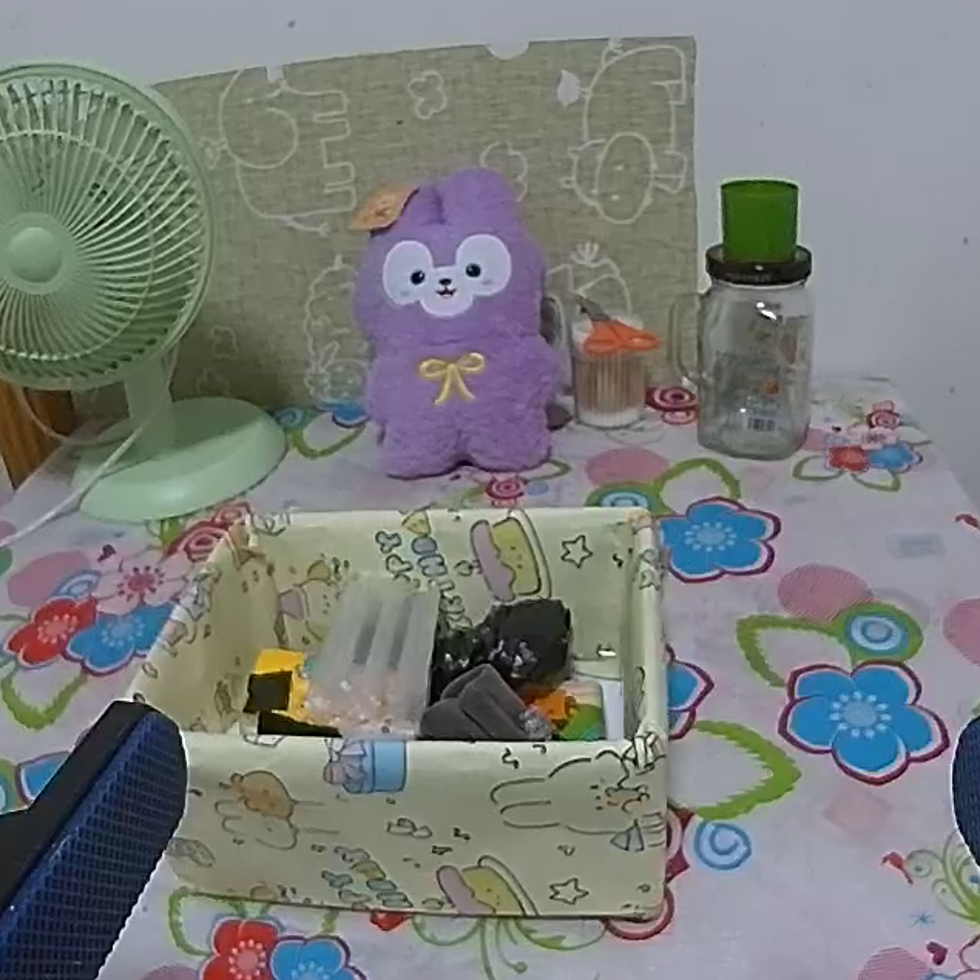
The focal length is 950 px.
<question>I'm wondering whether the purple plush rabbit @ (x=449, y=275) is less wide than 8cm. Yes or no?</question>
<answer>No.</answer>
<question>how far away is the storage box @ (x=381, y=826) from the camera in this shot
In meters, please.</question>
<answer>Around 0.304m.</answer>
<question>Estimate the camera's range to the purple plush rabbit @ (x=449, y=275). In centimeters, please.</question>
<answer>Roughly 65.3cm from the viewpoint.</answer>
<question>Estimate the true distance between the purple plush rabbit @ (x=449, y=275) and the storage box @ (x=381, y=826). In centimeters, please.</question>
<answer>About 42.9cm, straight-line.</answer>
